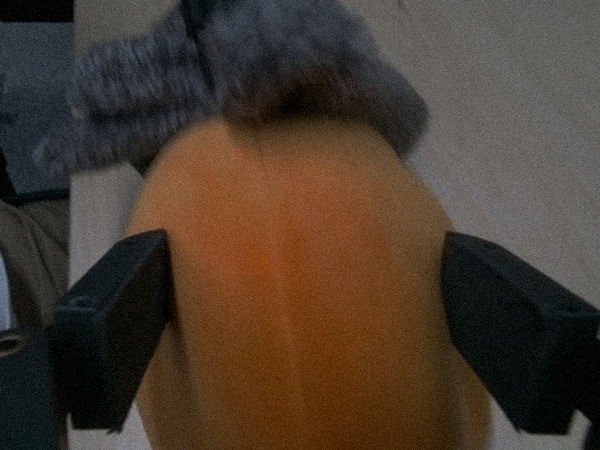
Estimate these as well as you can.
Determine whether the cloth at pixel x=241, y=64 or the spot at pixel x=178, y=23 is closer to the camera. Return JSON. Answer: {"estimate": "cloth at pixel x=241, y=64"}
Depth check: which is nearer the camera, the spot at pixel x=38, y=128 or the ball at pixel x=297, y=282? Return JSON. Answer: {"estimate": "ball at pixel x=297, y=282"}
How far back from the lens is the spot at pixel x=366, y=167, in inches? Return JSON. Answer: {"estimate_in": 3.9}
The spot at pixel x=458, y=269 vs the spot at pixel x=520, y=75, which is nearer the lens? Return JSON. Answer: {"estimate": "spot at pixel x=458, y=269"}
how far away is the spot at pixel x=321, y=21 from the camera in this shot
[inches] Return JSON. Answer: {"estimate_in": 3.9}
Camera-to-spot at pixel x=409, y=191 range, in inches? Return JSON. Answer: {"estimate_in": 4.0}
